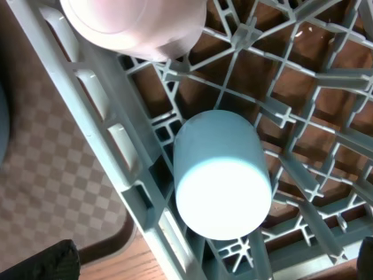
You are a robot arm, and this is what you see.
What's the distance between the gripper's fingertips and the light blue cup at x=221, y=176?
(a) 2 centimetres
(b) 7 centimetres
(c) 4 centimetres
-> b
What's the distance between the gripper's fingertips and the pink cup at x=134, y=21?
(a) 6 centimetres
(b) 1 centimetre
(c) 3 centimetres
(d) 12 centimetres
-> d
